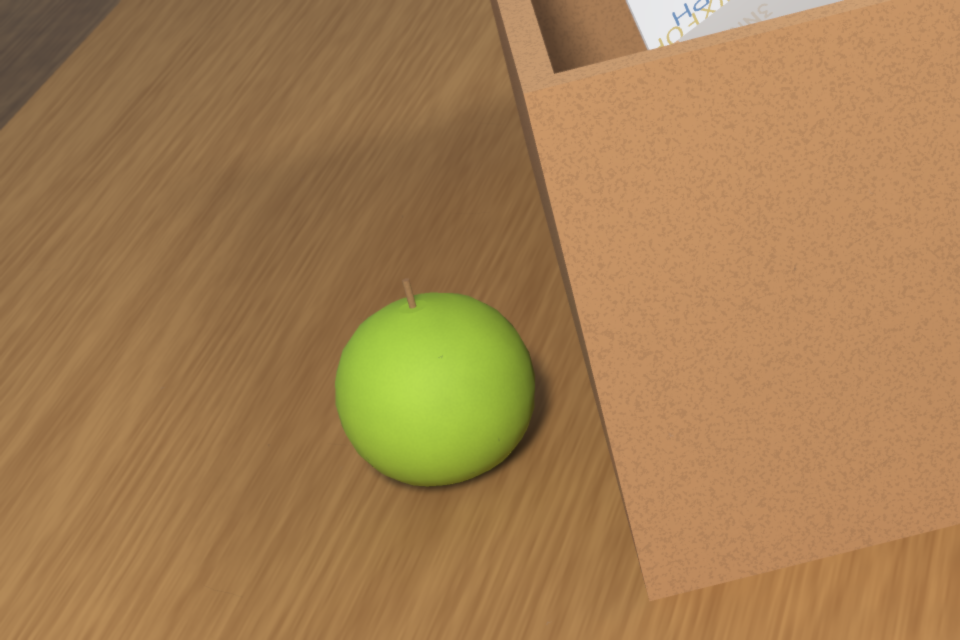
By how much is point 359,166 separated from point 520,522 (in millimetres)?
371

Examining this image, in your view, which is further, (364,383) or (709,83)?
(364,383)

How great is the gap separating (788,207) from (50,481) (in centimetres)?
35.1

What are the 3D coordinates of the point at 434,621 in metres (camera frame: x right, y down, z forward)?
(-0.014, 0.095, 0.907)

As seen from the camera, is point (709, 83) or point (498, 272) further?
point (498, 272)

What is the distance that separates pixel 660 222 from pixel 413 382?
0.15 meters

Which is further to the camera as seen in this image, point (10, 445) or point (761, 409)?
point (10, 445)

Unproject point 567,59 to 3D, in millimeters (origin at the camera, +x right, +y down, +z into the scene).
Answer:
(37, -111, 1226)

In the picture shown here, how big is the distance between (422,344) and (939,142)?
0.669 ft

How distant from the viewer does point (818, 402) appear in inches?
34.01

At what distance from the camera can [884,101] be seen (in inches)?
32.58

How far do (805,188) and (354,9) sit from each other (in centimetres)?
69.8

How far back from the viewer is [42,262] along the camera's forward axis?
4.190 feet

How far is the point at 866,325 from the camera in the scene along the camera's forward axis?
2.805ft

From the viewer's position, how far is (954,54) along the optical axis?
32.42 inches

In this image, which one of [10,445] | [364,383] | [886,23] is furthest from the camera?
[10,445]

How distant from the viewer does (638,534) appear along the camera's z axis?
87.7 centimetres

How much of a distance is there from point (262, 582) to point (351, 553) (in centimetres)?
3.1

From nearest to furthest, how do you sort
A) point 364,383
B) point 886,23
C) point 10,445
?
point 886,23, point 364,383, point 10,445

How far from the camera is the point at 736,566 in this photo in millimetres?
884

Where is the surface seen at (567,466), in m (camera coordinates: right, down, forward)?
(0.030, 0.050, 0.980)

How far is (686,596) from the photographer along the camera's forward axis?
88.4 centimetres

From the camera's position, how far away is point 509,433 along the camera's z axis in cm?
96.8
